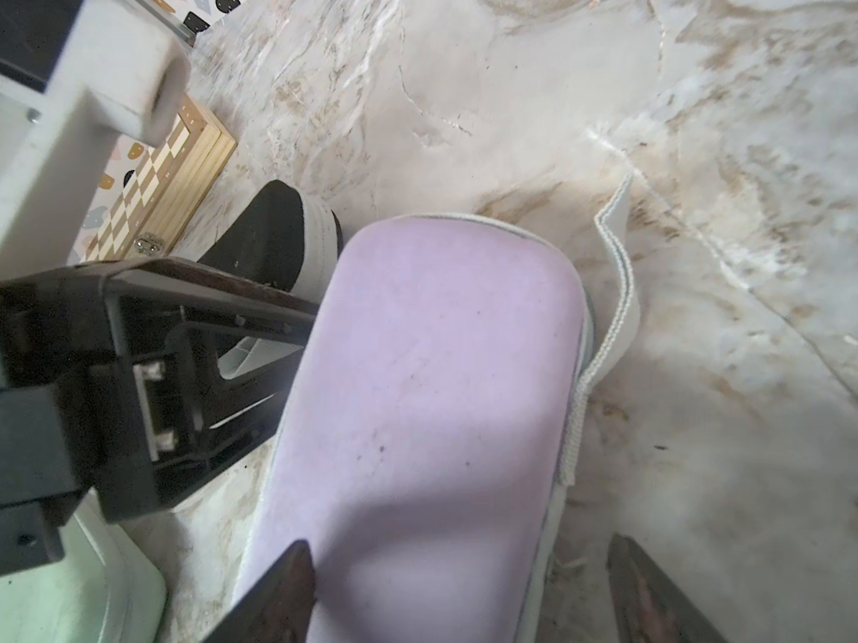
Lateral offset direction of the lilac case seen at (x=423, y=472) relative to the TCP: left or right?
Answer: left
Check the wrist cam and decide if the hand goes up or down to aim at the lilac case.
Answer: up
